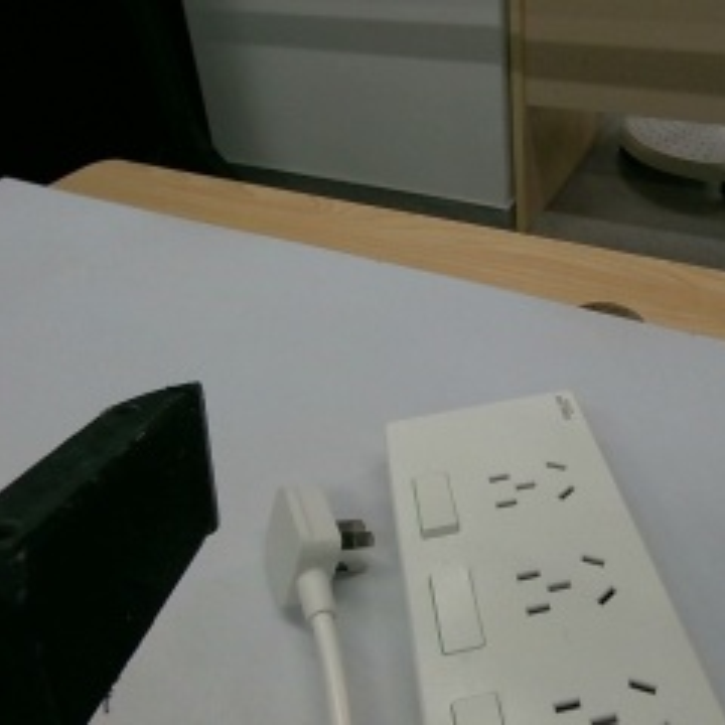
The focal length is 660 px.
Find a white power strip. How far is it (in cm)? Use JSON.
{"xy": [545, 626], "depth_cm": 21.0}
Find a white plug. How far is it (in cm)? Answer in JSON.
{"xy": [306, 542], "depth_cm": 22.8}
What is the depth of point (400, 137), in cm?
159.0
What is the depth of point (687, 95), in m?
1.29
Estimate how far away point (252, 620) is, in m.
0.24
